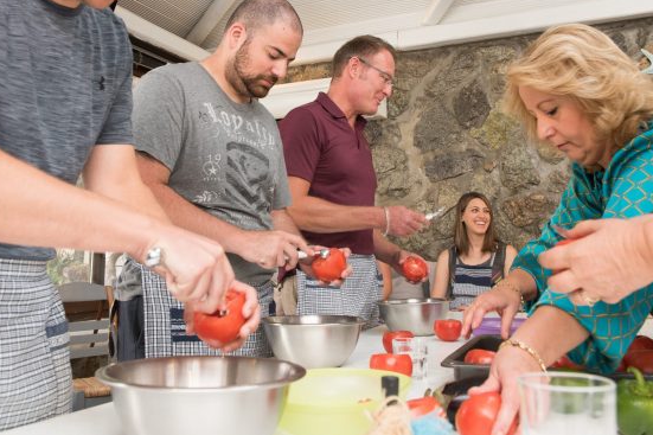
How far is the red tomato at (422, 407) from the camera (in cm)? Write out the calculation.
Edge pixels: (407, 407), (441, 405)
True size ≈ 4.8 cm
Size in pixels = √((441 − 407)² + (407 − 405)²) = 34 px
Focal length ≈ 710 px
Distance = focal length × true size / size in pixels = 710 × 4.8 / 34 = 100.2 cm
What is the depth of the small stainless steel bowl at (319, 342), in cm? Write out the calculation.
Edge pixels: (264, 330), (361, 330)
True size ≈ 21.3 cm
Size in pixels = 361 − 264 = 97 px
Distance = focal length × true size / size in pixels = 710 × 21.3 / 97 = 155.9 cm
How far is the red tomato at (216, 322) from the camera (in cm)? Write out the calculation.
Edge pixels: (229, 289), (229, 344)
True size ≈ 9.2 cm
Size in pixels = 344 − 289 = 55 px
Distance = focal length × true size / size in pixels = 710 × 9.2 / 55 = 118.8 cm
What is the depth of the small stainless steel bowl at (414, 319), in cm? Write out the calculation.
Edge pixels: (379, 310), (449, 310)
True size ≈ 21.7 cm
Size in pixels = 449 − 379 = 70 px
Distance = focal length × true size / size in pixels = 710 × 21.7 / 70 = 220.1 cm
